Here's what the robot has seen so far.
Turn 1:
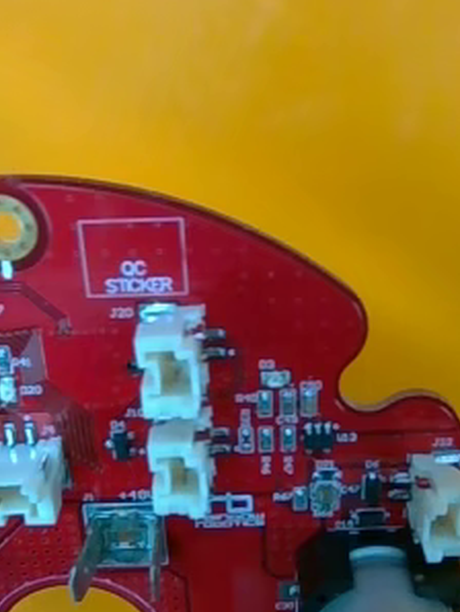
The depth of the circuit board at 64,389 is 10 centimeters.
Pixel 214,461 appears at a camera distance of 10 centimeters.
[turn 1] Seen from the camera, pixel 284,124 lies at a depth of 12 centimeters.
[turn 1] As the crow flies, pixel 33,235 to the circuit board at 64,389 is 2 centimeters.
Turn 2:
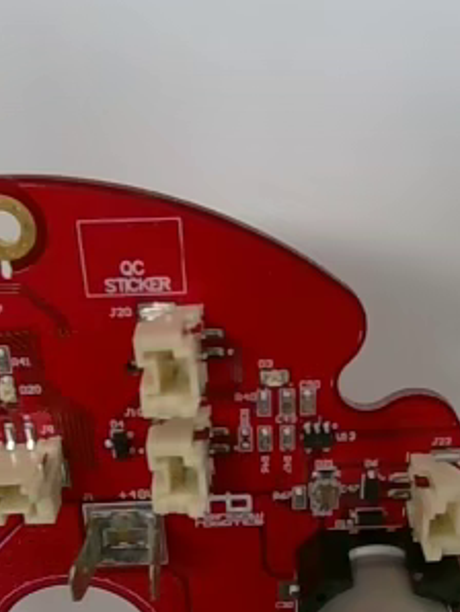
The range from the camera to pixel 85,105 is 12 centimeters.
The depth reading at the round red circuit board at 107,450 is 10 centimeters.
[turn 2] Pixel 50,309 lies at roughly 9 centimeters from the camera.
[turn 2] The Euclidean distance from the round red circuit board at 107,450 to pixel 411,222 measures 6 centimeters.
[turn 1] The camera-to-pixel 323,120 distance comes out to 12 centimeters.
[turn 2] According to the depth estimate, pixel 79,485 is 10 centimeters from the camera.
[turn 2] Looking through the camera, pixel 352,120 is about 12 centimeters away.
